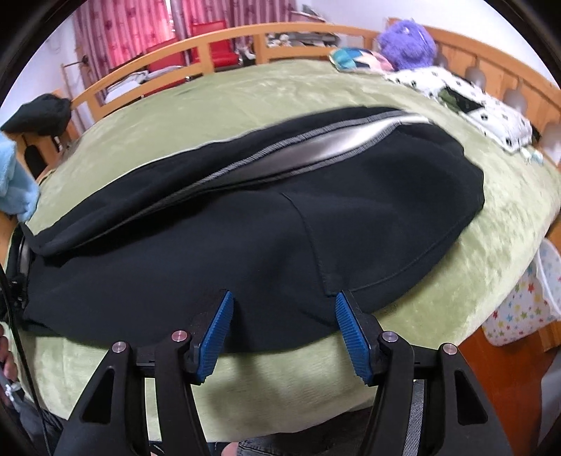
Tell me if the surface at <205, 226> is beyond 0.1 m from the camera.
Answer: yep
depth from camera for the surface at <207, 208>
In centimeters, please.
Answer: 20.5 cm
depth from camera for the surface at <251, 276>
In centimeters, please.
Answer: 14.4 cm
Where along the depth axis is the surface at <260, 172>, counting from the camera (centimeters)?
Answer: 22.4 cm
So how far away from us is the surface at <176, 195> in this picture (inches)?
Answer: 7.4 in
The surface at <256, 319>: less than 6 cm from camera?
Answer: nope
